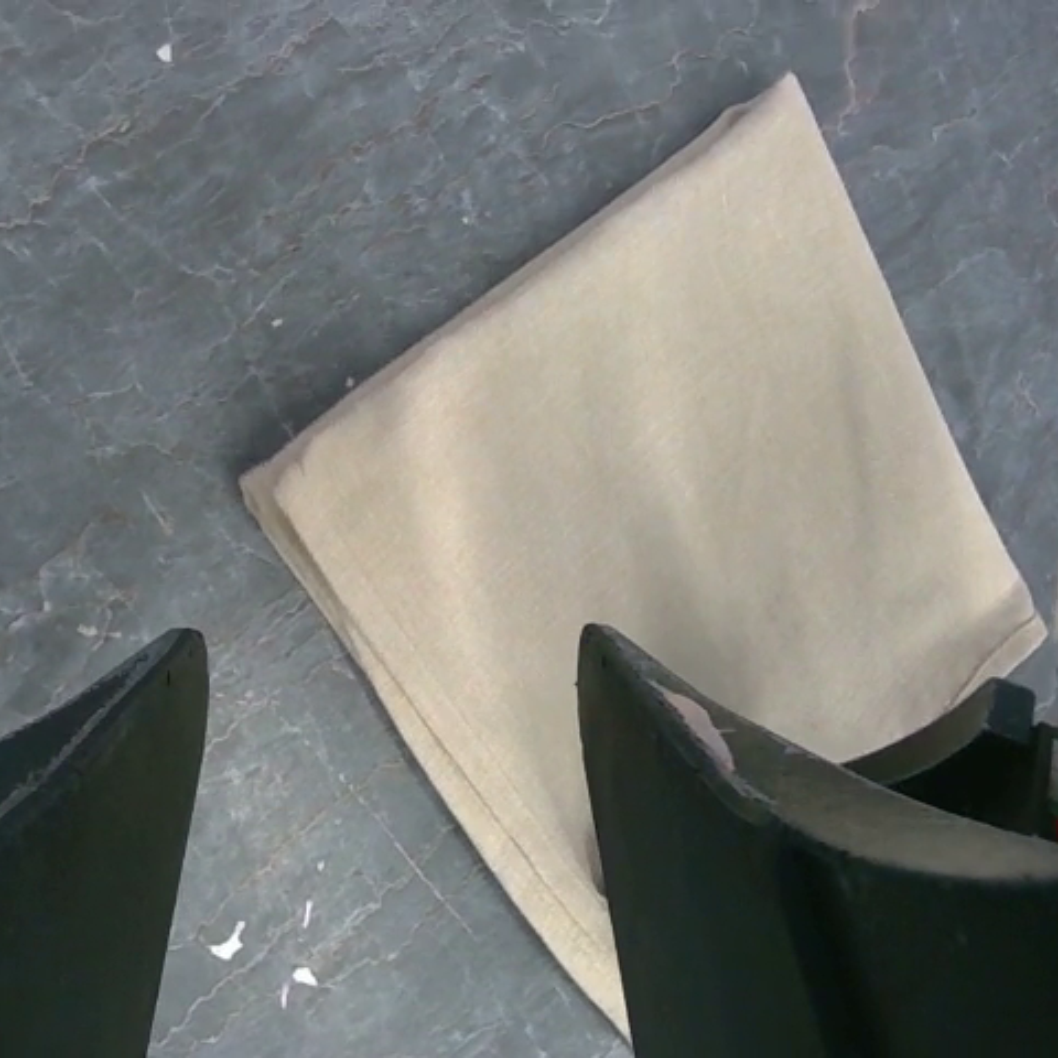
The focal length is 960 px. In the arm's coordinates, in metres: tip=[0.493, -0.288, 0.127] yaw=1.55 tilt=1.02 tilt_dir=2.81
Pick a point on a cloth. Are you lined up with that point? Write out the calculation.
Cloth: at (649, 457)
Going straight down, the gripper lands at: (201, 629)
Error right in the image: about 0.151 m
Error up in the image: about 0.053 m
Image right, in the arm's axes = (cos(yaw), sin(yaw)) = (cos(1.55), sin(1.55)) = (0.021, 1.000)
Image up, in the arm's axes = (-sin(yaw), cos(yaw)) = (-1.000, 0.021)
Move = error right * image right + error up * image up = 0.151 * (0.021, 1.000) + 0.053 * (-1.000, 0.021) = (-0.050, 0.152) m
Goal = tip + move = (0.493, -0.288) + (-0.050, 0.152) = (0.443, -0.136) m
Length of the move = sqrt((-0.050)^2 + 0.152^2) = 0.160 m
Lined up (within 0.02 m)? 0.160 >= 0.02, so no
